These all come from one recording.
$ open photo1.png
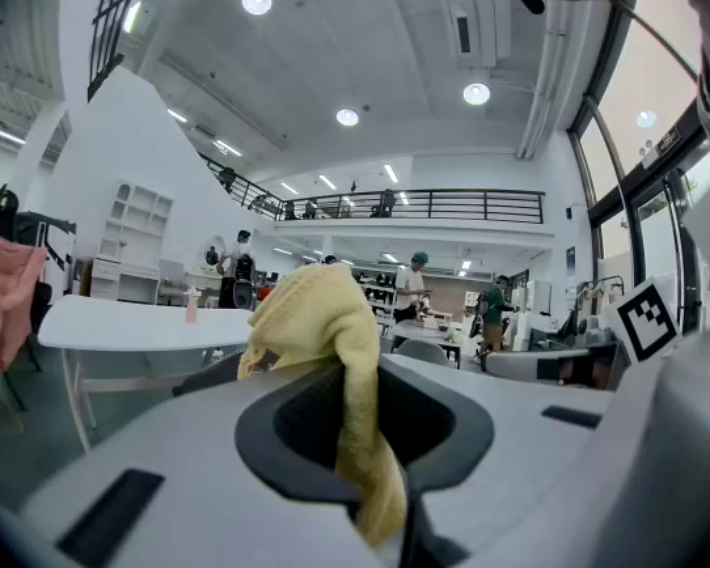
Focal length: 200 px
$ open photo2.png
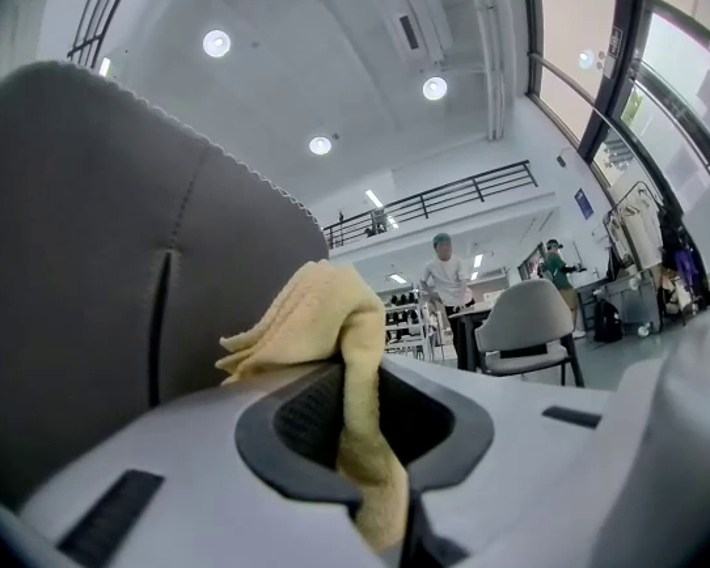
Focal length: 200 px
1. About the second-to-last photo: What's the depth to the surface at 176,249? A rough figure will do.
about 9 feet
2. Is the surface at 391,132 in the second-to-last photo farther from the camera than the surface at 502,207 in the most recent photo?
yep
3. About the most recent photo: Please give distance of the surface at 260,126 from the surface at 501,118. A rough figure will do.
about 21 feet
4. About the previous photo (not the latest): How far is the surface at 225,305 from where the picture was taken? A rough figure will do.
about 9 feet
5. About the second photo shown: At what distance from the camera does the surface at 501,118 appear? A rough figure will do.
about 10 feet
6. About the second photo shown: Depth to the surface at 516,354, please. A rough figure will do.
about 3 feet
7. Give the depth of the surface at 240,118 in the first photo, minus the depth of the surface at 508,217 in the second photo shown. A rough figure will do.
5 feet
